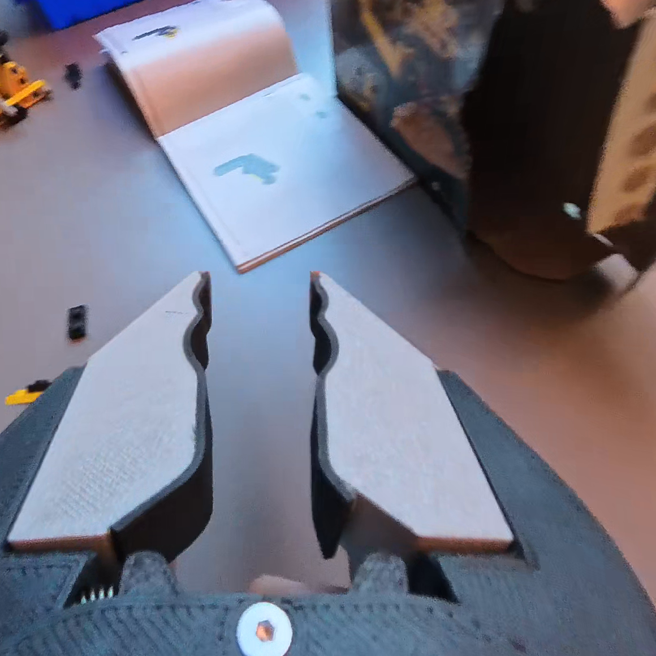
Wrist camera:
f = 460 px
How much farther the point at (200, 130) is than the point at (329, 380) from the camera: 16.9 centimetres.
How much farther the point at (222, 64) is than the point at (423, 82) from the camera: 7.4 centimetres.
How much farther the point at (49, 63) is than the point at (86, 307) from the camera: 11.4 centimetres.
